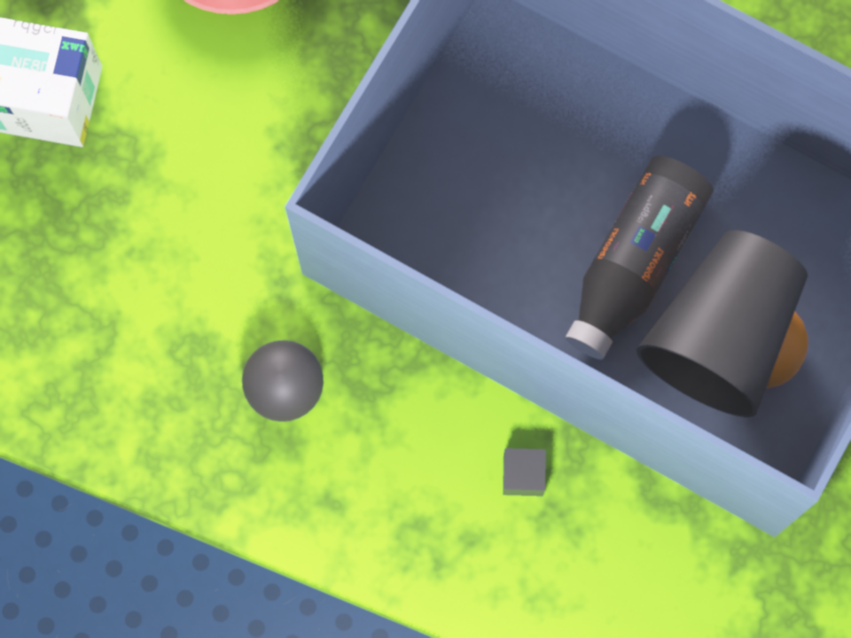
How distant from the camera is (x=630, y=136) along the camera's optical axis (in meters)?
1.516

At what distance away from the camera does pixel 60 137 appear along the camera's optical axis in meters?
1.507

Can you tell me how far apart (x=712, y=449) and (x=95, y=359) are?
1.480 feet

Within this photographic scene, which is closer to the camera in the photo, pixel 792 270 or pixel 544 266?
pixel 792 270

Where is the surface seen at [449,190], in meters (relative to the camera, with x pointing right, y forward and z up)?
(0.018, 1.508, 0.093)

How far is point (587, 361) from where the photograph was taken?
147.8 centimetres

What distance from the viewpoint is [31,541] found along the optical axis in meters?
2.230

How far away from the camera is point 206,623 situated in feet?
7.245

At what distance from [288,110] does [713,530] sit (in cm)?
42.9

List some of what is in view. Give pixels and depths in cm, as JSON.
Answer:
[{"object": "cube", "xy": [524, 472], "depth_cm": 143.4}, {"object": "cup", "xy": [728, 324], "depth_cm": 134.1}]

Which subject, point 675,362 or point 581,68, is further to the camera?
point 581,68

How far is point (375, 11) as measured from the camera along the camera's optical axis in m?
1.543

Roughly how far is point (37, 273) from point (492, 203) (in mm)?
329

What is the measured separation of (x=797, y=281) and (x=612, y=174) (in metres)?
0.194

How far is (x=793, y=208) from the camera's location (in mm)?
1502

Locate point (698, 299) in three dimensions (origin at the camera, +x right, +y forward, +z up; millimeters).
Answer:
(176, 1355, 12)

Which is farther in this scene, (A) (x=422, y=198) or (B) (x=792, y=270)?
(A) (x=422, y=198)

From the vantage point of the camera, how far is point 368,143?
145.1 cm
